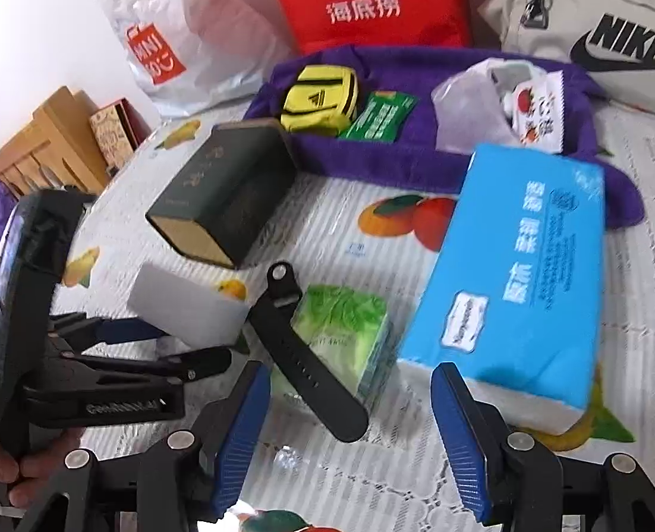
the sponge block at (189, 307) distance from lens = 207 millimeters
the tin at (224, 194)–the blue tissue pack at (516, 277) distance = 205 millimeters
estimated depth of the black strap at (308, 354) = 194 millimeters
viewer distance to the blue tissue pack at (516, 277) = 150 millimeters
farthest of the tin at (224, 194) and the green tissue pack at (343, 330) = the tin
